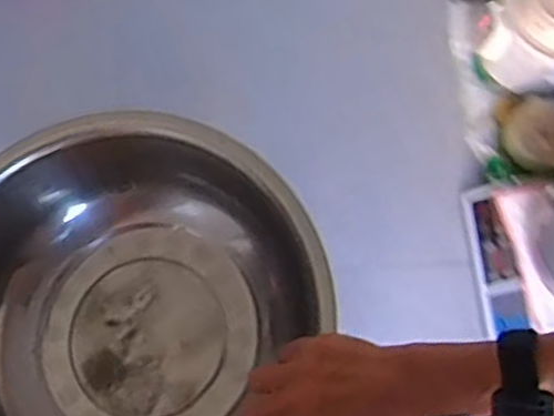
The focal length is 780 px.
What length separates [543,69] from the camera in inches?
58.02

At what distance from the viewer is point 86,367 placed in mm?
653

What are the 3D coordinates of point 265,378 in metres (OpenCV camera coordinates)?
(-0.008, 0.115, 0.529)

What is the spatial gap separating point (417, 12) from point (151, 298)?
1.263m

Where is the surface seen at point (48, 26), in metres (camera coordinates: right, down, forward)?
(-0.565, -0.449, 1.919)

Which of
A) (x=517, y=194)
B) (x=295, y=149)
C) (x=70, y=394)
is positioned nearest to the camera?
(x=70, y=394)

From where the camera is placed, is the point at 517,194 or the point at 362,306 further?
the point at 362,306

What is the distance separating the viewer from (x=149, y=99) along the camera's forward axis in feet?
6.368

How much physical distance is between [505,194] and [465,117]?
0.692ft

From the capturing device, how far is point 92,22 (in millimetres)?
1973

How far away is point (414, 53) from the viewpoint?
1.677 m

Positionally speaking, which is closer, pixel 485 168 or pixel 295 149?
pixel 485 168

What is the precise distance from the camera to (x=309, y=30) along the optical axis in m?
1.921

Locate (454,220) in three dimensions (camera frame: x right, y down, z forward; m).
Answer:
(0.346, 0.024, 1.501)

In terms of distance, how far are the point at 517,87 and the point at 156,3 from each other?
971mm

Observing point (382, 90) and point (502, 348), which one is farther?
point (382, 90)

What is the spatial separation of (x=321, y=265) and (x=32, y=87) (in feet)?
5.112

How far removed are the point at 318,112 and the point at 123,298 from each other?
1153mm

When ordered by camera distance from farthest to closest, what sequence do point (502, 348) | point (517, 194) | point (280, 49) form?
1. point (280, 49)
2. point (517, 194)
3. point (502, 348)

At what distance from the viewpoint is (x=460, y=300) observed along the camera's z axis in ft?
4.784

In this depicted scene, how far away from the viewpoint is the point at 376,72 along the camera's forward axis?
1.718m

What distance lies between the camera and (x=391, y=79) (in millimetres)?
1683

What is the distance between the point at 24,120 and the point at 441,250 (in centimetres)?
107.1
